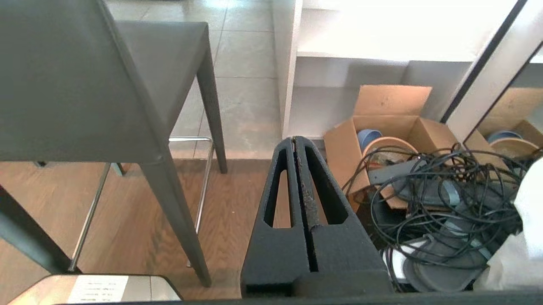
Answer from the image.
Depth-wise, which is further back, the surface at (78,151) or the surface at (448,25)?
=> the surface at (448,25)
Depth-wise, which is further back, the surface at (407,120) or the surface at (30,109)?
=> the surface at (407,120)
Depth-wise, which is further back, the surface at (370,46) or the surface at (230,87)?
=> the surface at (230,87)
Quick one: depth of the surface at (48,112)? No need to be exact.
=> 320 millimetres
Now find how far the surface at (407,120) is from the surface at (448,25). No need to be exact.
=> 346 millimetres
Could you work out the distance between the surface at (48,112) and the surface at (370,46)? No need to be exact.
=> 798 millimetres
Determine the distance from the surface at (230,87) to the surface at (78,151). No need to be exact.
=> 1118 millimetres
